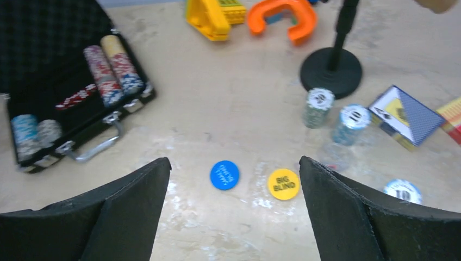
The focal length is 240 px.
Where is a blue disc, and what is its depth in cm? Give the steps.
Location: (224, 174)
Endpoints: (224, 160), (224, 190)
Size in the image = 190 − 160 = 30 px
Physical size ≈ 4.9 cm
Distance from the camera = focal length × physical size ÷ size in the image = 240 × 4.9 ÷ 30 = 39.2 cm
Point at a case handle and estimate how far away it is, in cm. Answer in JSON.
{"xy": [111, 119], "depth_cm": 44.9}
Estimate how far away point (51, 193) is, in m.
0.45
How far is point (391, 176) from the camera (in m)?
0.35
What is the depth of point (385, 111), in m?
0.37
